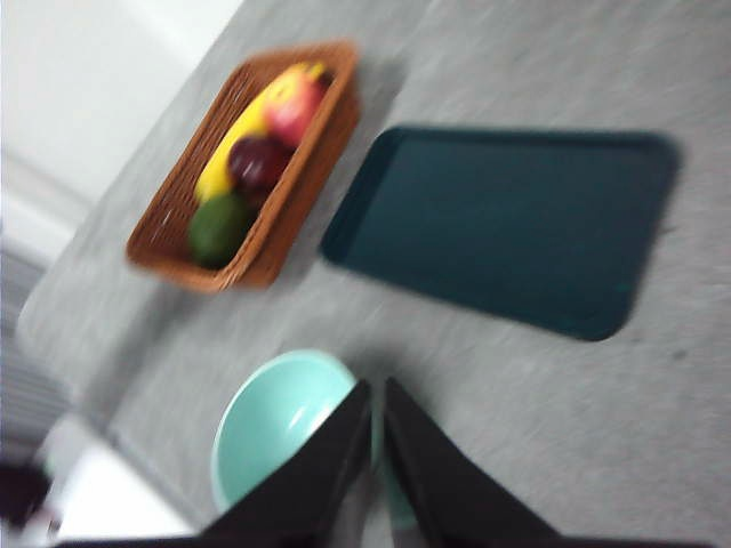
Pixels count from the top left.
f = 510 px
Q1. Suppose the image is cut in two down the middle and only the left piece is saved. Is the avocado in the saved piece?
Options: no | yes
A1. yes

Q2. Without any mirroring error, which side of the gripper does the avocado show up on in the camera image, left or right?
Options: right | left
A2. left

